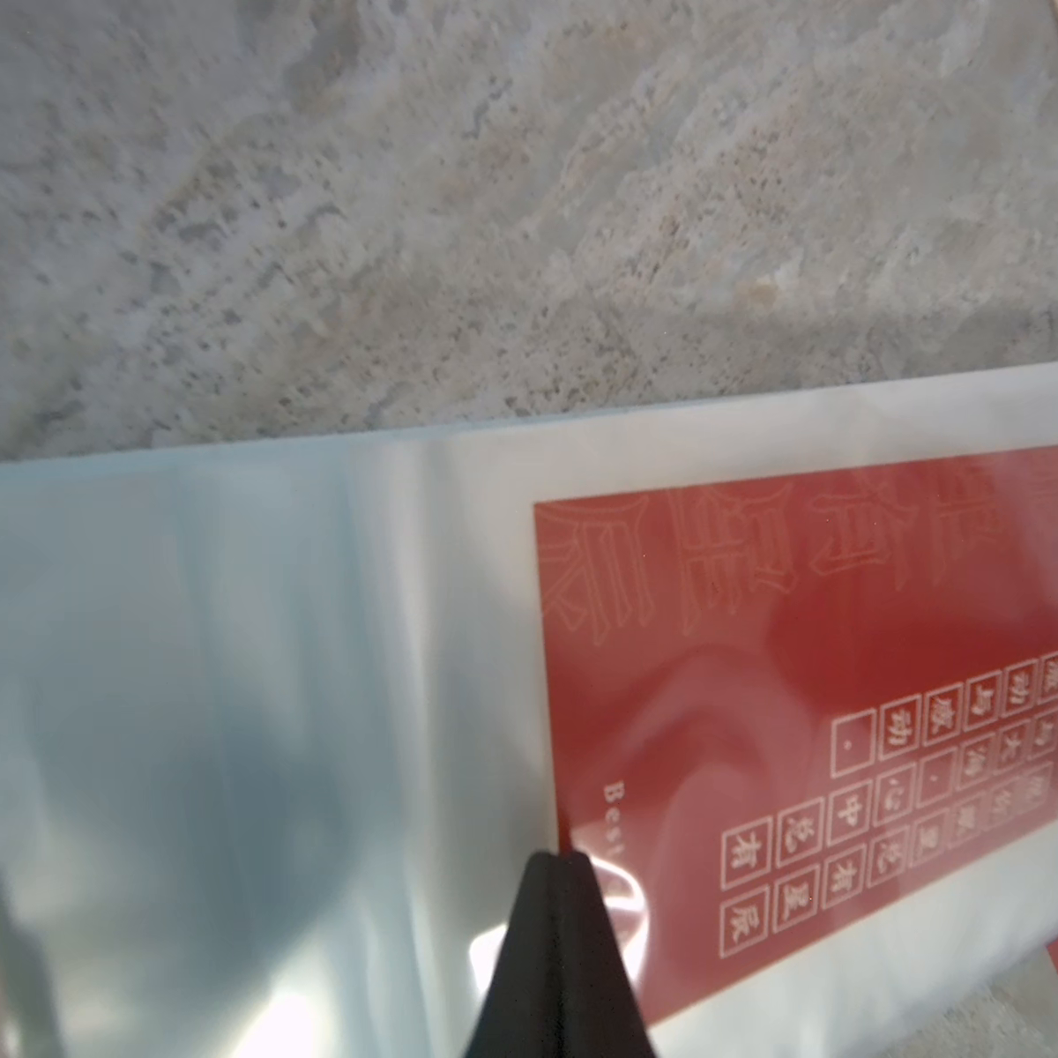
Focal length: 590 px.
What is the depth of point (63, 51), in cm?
8.2
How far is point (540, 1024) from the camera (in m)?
0.062
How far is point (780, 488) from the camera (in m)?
0.115
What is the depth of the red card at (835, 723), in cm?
12.7
